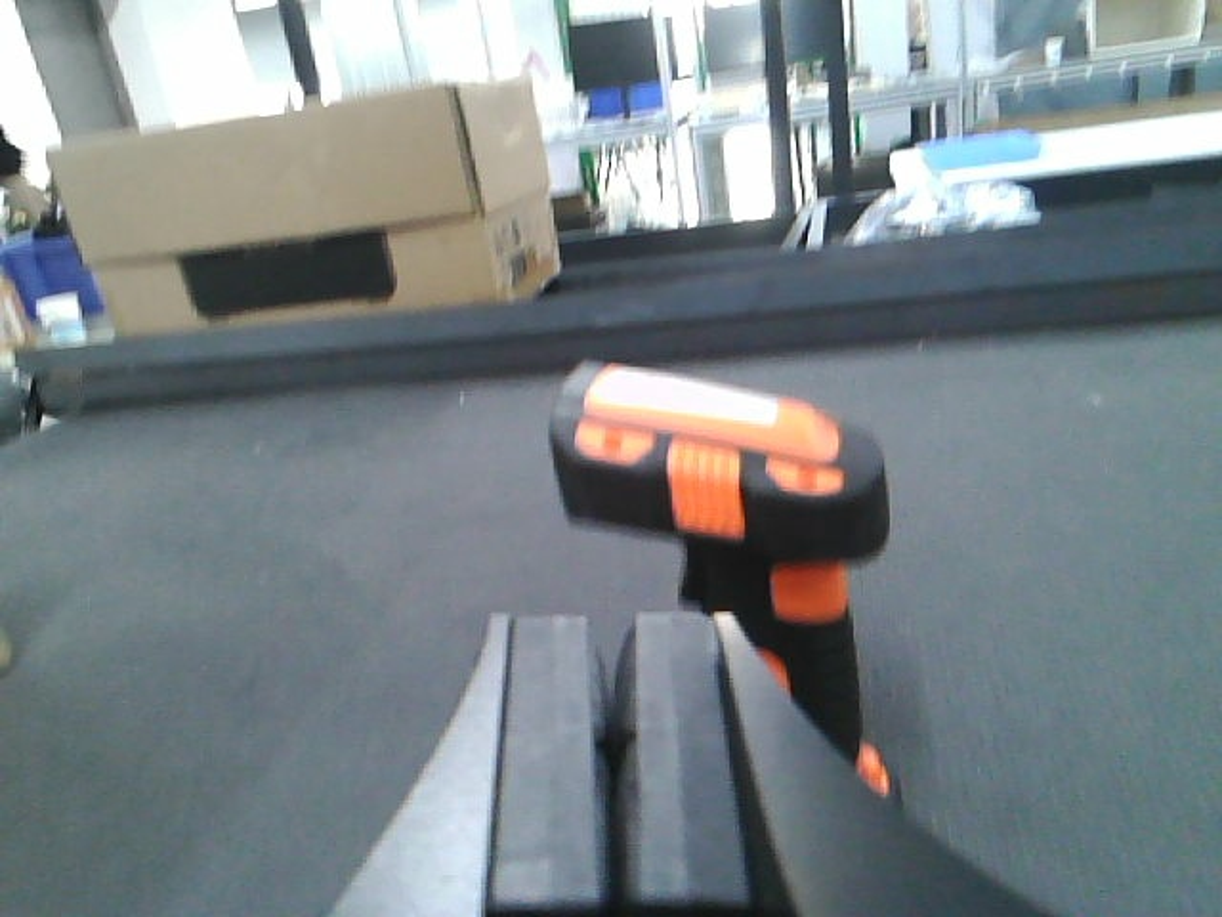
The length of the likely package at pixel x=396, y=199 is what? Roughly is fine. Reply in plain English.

I make the likely package at pixel x=396, y=199 about 53 centimetres.

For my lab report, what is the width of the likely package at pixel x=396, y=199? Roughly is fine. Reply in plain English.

Approximately 21 centimetres.

